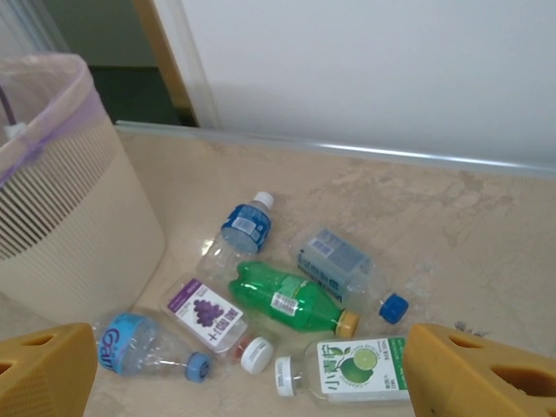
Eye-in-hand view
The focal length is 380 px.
Prompt: Moving the yellow cap located at (348, 322) horizontally to reach the blue label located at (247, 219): right or left? Return JSON.
Response: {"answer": "left"}

Prompt: Which direction, right or left, would a robot push the blue cap located at (395, 307) to get it to the blue label? Return JSON.
Response: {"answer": "left"}

Prompt: What's the horizontal direction, as seen in this image, that the green bottle should be moved to line up with the gripper? Return JSON.
Response: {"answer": "left"}

Prompt: Compared to the blue label, which way vertically is the yellow cap located at (348, 322) in the image, down or up? Return JSON.
Response: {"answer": "down"}

